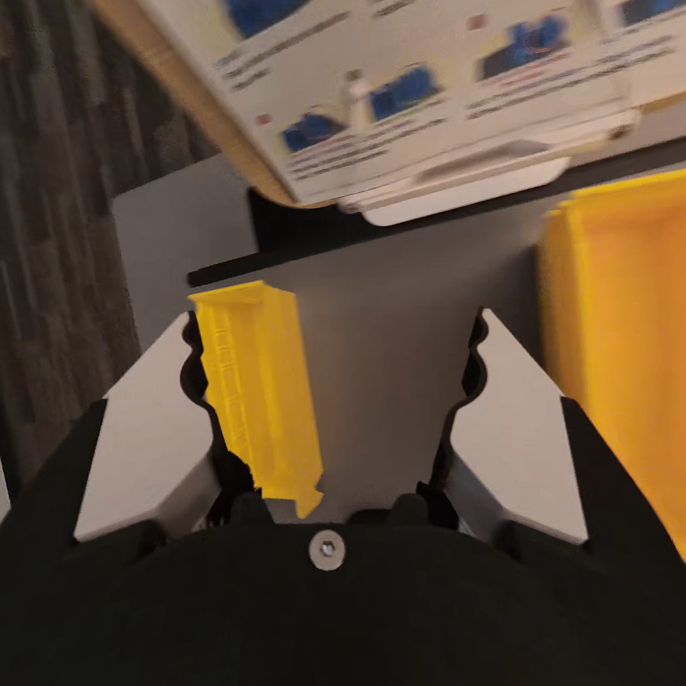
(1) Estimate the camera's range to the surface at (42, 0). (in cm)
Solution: 145.6 cm
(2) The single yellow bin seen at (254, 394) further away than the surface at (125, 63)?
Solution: no
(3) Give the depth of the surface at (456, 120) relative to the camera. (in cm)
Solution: 20.9 cm
